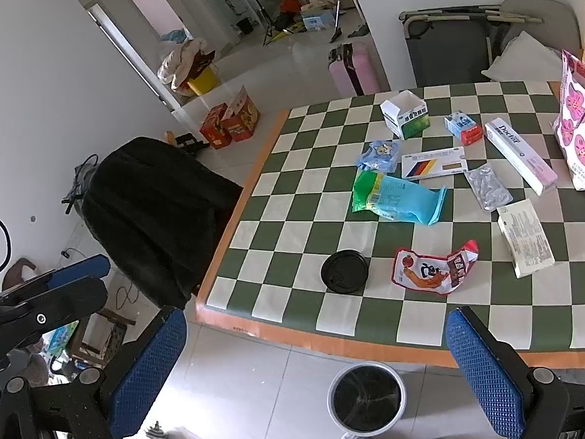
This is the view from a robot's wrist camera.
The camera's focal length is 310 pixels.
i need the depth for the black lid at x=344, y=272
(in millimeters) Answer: The black lid at x=344, y=272 sits about 588 mm away.
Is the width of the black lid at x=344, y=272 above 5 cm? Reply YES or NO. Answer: YES
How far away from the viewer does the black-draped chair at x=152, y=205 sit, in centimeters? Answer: Its depth is about 107.4 cm.
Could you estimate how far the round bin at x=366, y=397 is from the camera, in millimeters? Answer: It's 965 mm away.
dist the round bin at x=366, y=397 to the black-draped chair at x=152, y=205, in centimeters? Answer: They're about 106.6 cm apart.
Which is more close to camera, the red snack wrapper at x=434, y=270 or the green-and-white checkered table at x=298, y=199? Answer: The red snack wrapper sits closer.
